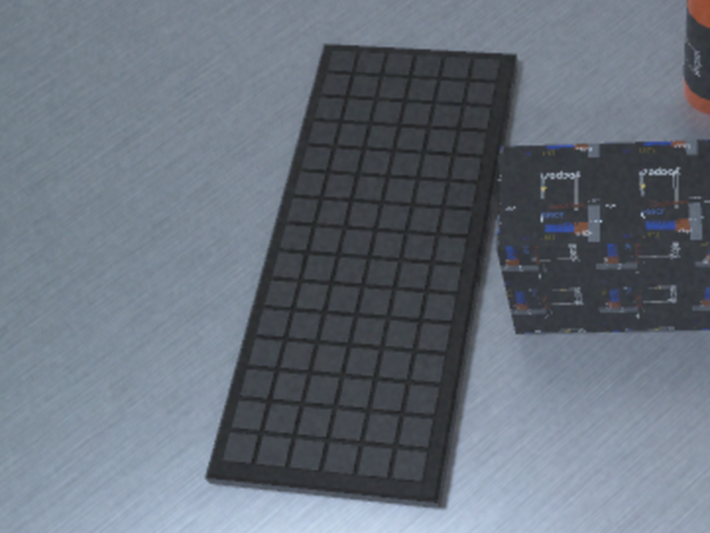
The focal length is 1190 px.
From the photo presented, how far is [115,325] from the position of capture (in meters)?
0.741

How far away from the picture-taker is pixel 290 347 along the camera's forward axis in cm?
68.8

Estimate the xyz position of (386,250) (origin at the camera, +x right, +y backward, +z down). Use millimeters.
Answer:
(19, -705, -9)

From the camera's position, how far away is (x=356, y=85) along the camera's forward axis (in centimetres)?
77.0

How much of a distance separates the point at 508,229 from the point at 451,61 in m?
0.202

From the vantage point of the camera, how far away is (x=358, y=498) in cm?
64.8

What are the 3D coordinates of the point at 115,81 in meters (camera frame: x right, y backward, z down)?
(-0.160, -0.835, -0.125)

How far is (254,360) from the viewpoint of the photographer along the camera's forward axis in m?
0.689

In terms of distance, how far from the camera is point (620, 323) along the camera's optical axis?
2.151ft

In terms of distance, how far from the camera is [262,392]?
0.678 meters

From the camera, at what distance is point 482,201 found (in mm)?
711

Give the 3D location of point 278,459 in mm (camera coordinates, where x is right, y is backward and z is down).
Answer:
(-41, -657, 104)

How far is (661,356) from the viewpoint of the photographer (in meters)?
0.653
